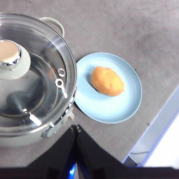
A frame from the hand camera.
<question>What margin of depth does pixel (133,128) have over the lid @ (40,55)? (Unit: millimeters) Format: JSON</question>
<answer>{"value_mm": 67}</answer>
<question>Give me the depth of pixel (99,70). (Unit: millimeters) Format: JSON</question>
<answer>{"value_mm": 478}</answer>
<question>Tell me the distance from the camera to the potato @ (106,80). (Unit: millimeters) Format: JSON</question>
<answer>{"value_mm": 468}</answer>
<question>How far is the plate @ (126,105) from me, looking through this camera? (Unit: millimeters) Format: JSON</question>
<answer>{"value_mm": 512}</answer>
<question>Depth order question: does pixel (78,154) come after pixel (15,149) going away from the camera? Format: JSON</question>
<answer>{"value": false}</answer>
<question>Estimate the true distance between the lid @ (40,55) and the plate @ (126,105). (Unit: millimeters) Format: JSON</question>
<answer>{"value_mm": 259}</answer>
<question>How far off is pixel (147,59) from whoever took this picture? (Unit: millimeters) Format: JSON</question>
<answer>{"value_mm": 603}</answer>
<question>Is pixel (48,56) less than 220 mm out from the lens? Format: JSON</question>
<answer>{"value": false}</answer>
